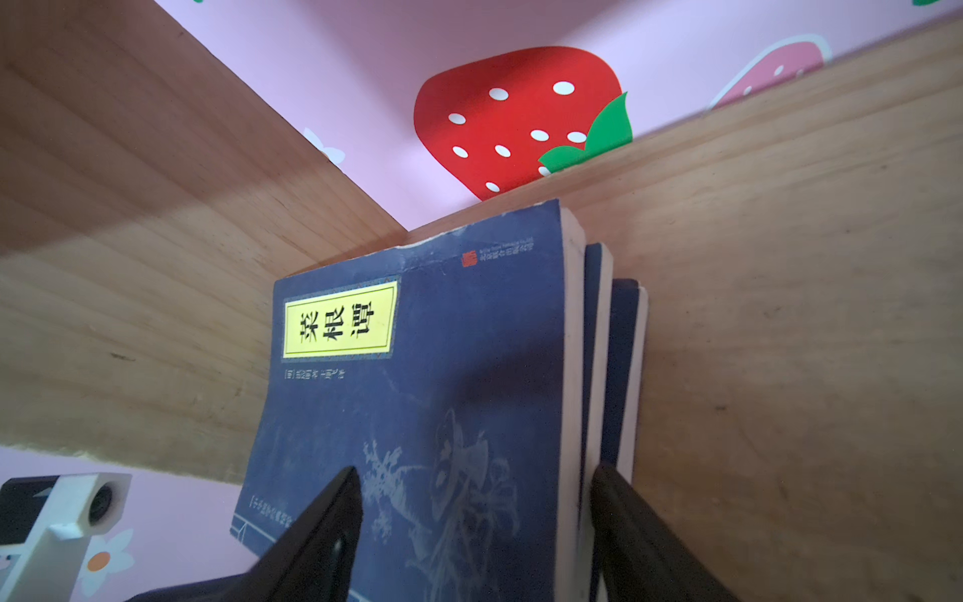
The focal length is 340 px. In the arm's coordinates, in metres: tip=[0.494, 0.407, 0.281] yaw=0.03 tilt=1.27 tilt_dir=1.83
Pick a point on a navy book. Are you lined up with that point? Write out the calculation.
Navy book: pixel (426, 381)
Going straight down, the gripper lands at: (480, 488)
Offset right in the picture ≈ -0.020 m
Offset up in the picture ≈ 0.036 m
Picture right, in the arm's axes = (cos(yaw), sin(yaw)) = (cos(0.03), sin(0.03)) = (1.000, 0.030)
Picture up, in the arm's axes = (-sin(yaw), cos(yaw)) = (-0.030, 1.000)
Move = offset right × picture right + offset up × picture up = -0.020 × (1.000, 0.030) + 0.036 × (-0.030, 1.000) = (-0.021, 0.035) m
Goal = tip + move = (0.494, 0.407) + (-0.021, 0.035) = (0.473, 0.442) m
Distance to move = √((-0.021)² + 0.035²) = 0.041 m
Lined up (within 0.02 m)? 0.041 ≥ 0.02, so no
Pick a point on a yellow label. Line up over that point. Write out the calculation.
Yellow label: pixel (342, 322)
Going straight down, the gripper lands at: (480, 488)
Offset right in the picture ≈ -0.068 m
Offset up in the picture ≈ 0.074 m
Picture right, in the arm's axes = (cos(yaw), sin(yaw)) = (cos(0.03), sin(0.03)) = (1.000, 0.030)
Picture up, in the arm's axes = (-sin(yaw), cos(yaw)) = (-0.030, 1.000)
Move = offset right × picture right + offset up × picture up = -0.068 × (1.000, 0.030) + 0.074 × (-0.030, 1.000) = (-0.070, 0.072) m
Goal = tip + move = (0.494, 0.407) + (-0.070, 0.072) = (0.424, 0.479) m
Distance to move = √((-0.070)² + 0.072²) = 0.100 m
Lined up before the move (within 0.02 m)? 0.100 ≥ 0.02, so no
